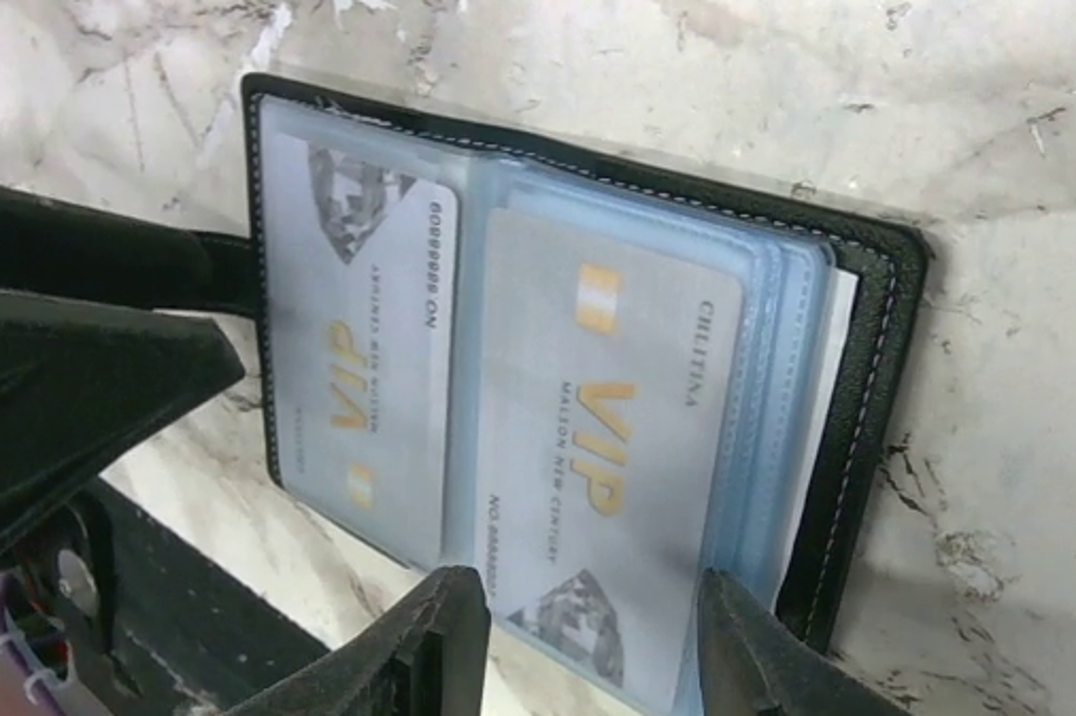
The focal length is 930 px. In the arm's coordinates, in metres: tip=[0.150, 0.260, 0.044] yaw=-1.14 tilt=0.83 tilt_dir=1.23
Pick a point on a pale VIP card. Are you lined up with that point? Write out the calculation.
Pale VIP card: at (611, 319)
Going straight down, the gripper lands at: (674, 542)
Error right in the picture ≈ -0.012 m
Error up in the picture ≈ 0.039 m
Picture right, in the arm's axes = (cos(yaw), sin(yaw)) = (cos(-1.14), sin(-1.14)) = (0.418, -0.909)
Picture up, in the arm's axes = (-sin(yaw), cos(yaw)) = (0.909, 0.418)
Move = error right × picture right + error up × picture up = -0.012 × (0.418, -0.909) + 0.039 × (0.909, 0.418) = (0.030, 0.027) m
Target = tip + move = (0.150, 0.260) + (0.030, 0.027) = (0.180, 0.287) m
Distance to move = √(0.030² + 0.027²) = 0.040 m
Lined up (within 0.02 m)? 0.040 ≥ 0.02, so no
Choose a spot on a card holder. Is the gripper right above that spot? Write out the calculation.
Card holder: at (560, 211)
Going straight down, the gripper lands at: (674, 542)
Error right in the picture ≈ -0.022 m
Error up in the picture ≈ 0.057 m
Picture right, in the arm's axes = (cos(yaw), sin(yaw)) = (cos(-1.14), sin(-1.14)) = (0.418, -0.909)
Picture up, in the arm's axes = (-sin(yaw), cos(yaw)) = (0.909, 0.418)
Move = error right × picture right + error up × picture up = -0.022 × (0.418, -0.909) + 0.057 × (0.909, 0.418) = (0.043, 0.044) m
Target = tip + move = (0.150, 0.260) + (0.043, 0.044) = (0.193, 0.304) m
Distance to move = √(0.043² + 0.044²) = 0.062 m
Lined up (within 0.02 m)? 0.062 ≥ 0.02, so no
